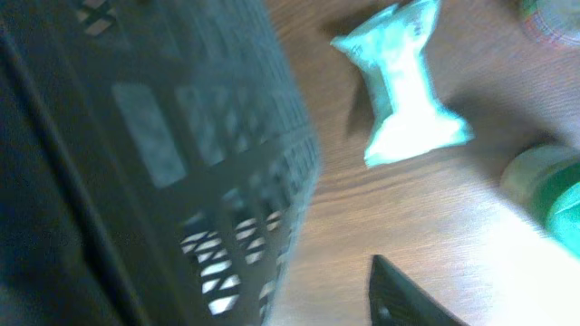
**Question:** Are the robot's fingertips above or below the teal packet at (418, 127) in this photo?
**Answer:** The robot's fingertips appear below the teal packet at (418, 127) in the photo.

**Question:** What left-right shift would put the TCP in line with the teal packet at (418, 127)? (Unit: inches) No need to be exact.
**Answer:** Around 4 inches to the right.

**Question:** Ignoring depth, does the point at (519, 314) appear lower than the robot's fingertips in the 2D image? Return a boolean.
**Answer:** True.

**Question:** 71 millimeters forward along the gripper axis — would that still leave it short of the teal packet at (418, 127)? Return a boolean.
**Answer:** True

